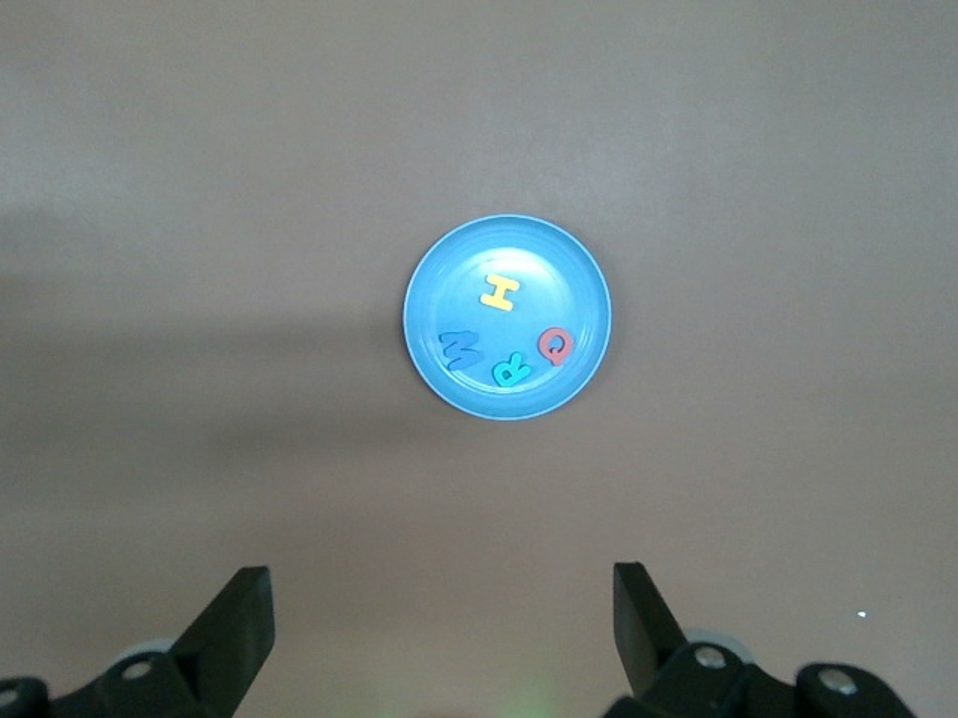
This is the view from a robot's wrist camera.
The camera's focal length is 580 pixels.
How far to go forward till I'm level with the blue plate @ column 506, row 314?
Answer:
41.3 cm along the approach axis.
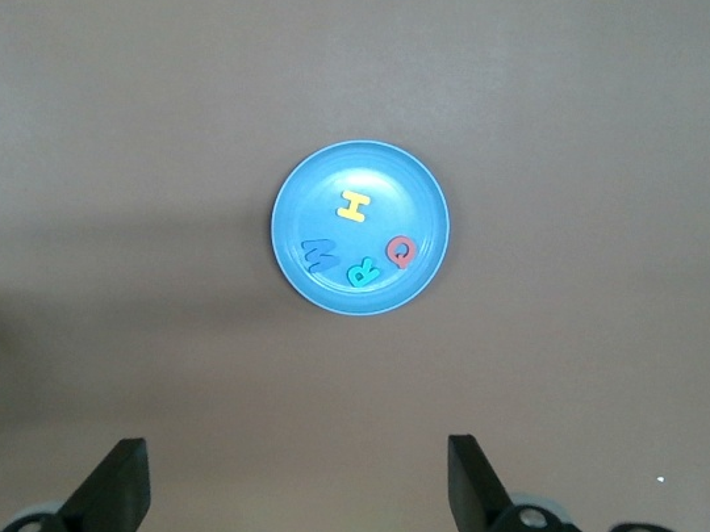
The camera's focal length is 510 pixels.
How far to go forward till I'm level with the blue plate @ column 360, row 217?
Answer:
42.5 cm along the approach axis.
